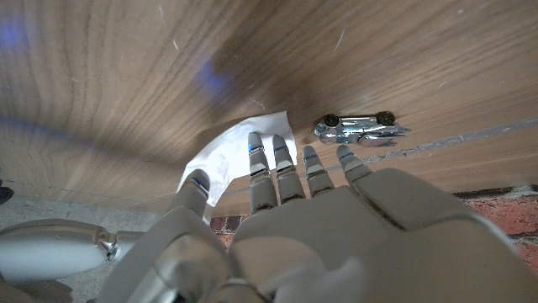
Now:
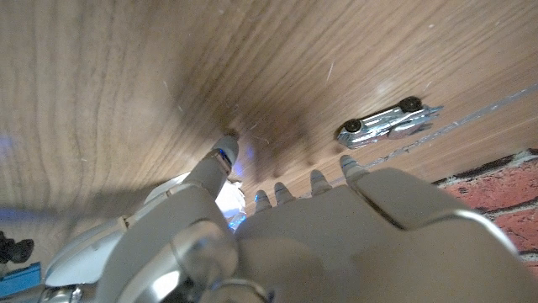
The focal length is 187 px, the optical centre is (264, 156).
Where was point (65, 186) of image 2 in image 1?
[56, 105]
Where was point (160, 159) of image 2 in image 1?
[152, 99]
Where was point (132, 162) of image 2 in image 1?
[124, 95]
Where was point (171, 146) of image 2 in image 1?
[165, 86]
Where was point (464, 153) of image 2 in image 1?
[463, 173]
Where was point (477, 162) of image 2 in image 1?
[474, 185]
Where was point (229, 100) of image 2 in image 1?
[228, 48]
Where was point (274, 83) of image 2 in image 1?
[277, 40]
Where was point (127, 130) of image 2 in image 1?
[119, 57]
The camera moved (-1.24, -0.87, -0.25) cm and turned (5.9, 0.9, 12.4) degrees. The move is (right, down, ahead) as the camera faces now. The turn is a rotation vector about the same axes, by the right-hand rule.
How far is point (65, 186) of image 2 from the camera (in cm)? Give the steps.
Match in image 1: (56, 105)
Lens distortion: small
With the camera's turn undone = (56, 105) rotated by (-5.9, -0.9, -12.4) degrees = (47, 170)
Parallax in x = 47 − 65 = -18 px
Pixels from centre = 47 − 264 = -217 px
Depth = (focal length × move right − pixels from centre × move ahead) ÷ parallax = (187 × (-1.24) − (-217) × (-0.25)) ÷ (-18) = (-231.88 − 54.25) ÷ (-18) = -286.13 ÷ (-18) = 15.9 cm
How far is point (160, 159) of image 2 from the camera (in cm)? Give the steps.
Match in image 1: (152, 99)
Lens distortion: small
With the camera's turn undone = (152, 99) rotated by (-5.9, -0.9, -12.4) degrees = (143, 144)
Parallax in x = 143 − 160 = -17 px
Pixels from centre = 143 − 264 = -121 px
Depth = (focal length × move right − pixels from centre × move ahead) ÷ parallax = (187 × (-1.24) − (-121) × (-0.25)) ÷ (-17) = (-231.88 − 30.25) ÷ (-17) = -262.13 ÷ (-17) = 15.4 cm
